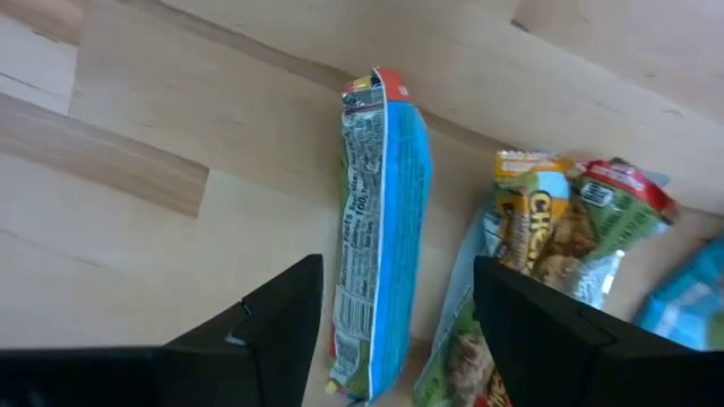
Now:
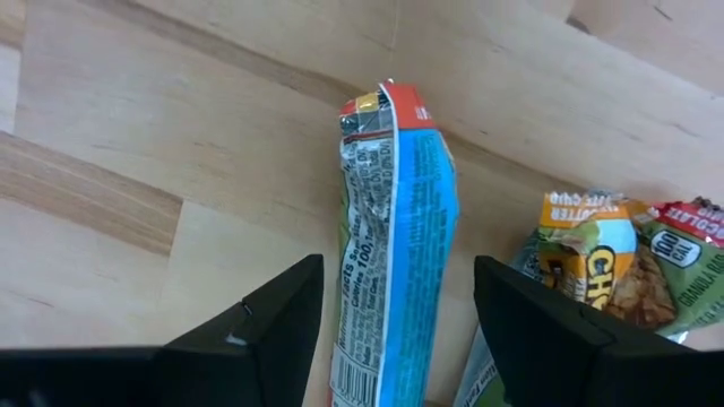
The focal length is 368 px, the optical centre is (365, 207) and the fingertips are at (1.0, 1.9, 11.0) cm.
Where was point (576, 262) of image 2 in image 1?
[521, 201]
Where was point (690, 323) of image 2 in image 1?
[607, 249]
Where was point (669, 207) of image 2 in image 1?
[592, 165]
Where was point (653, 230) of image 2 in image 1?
[582, 182]
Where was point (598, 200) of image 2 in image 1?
[537, 156]
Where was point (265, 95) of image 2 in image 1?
[276, 80]
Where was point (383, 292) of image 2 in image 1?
[376, 232]
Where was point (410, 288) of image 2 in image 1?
[397, 226]
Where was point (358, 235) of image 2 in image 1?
[355, 190]
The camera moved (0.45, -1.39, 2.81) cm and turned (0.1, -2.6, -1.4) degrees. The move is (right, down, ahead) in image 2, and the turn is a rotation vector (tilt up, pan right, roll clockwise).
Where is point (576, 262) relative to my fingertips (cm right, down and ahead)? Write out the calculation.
In image 1: (521, 201)
Lens distortion: small
With the camera's turn undone = (521, 201) rotated by (-0.1, 2.6, 1.4) degrees = (541, 206)
Parallax in y = 206 − 262 = -56 px
Pixels from centre = 206 − 207 = -1 px
Depth = (focal length × move down − pixels from centre × move ahead) / parallax = (368 × (-1.39) − (-1) × 2.81) / (-56) = (-511.52 − (-2.81)) / (-56) = -508.71 / (-56) = 9.1 cm
Right of the camera = (x − centre x) × depth / focal length = (576 − 365) × 9.1 / 368 = 5.2 cm
Down from the camera = (y − centre y) × depth / focal length = (262 − 207) × 9.1 / 368 = 1.4 cm
From the fingertips = (right, down, depth) − fingertips = (5.2, 1.4, 9.1) − (1.0, 1.9, 11.0) = (4.2, -0.5, -1.9) cm
Between the fingers? maybe
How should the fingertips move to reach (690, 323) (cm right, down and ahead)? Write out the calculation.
In image 1: (607, 249)
Lens distortion: small
With the camera's turn undone = (607, 249) rotated by (-0.1, 2.6, 1.4) degrees = (631, 257)
Parallax in y = 257 − 323 = -66 px
Pixels from centre = 257 − 207 = 50 px
Depth = (focal length × move down − pixels from centre × move ahead) / parallax = (368 × (-1.39) − 50 × 2.81) / (-66) = (-511.52 − 140.5) / (-66) = -652.02 / (-66) = 9.9 cm
Right of the camera ≈ 8.9 cm
Down from the camera ≈ 3.2 cm
From the fingertips = (right, down, depth) − fingertips = (8.9, 3.2, 9.9) − (1.0, 1.9, 11.0) = (7.9, 1.3, -1.1) cm
Between the fingers? no
